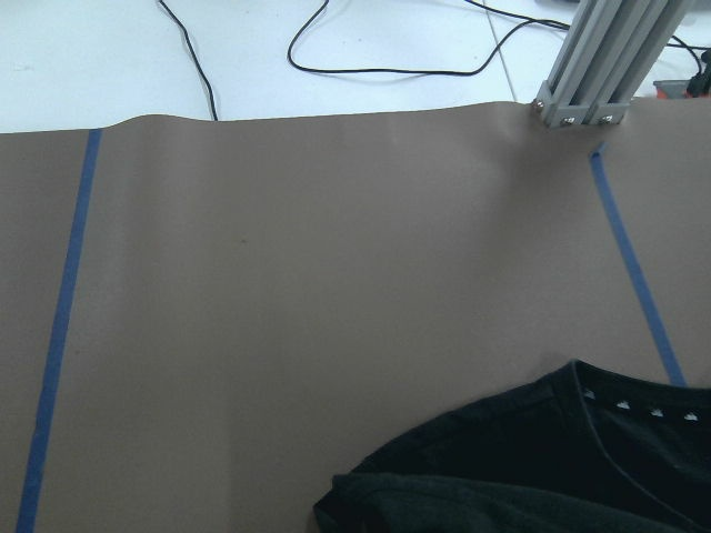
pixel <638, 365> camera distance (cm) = 34
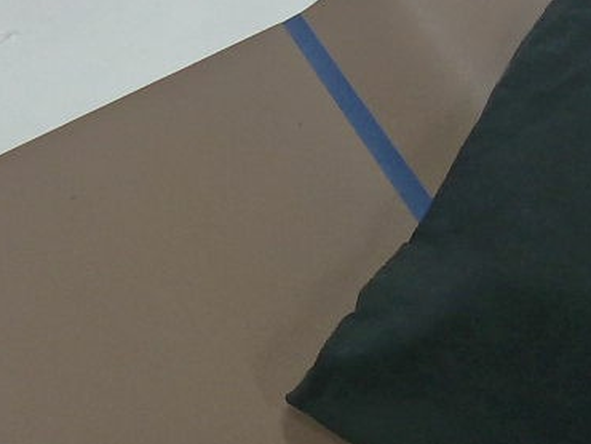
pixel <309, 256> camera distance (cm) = 30
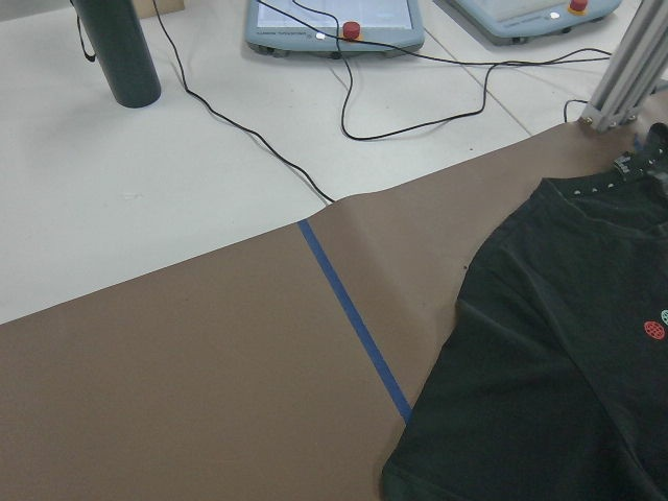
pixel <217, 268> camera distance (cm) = 45
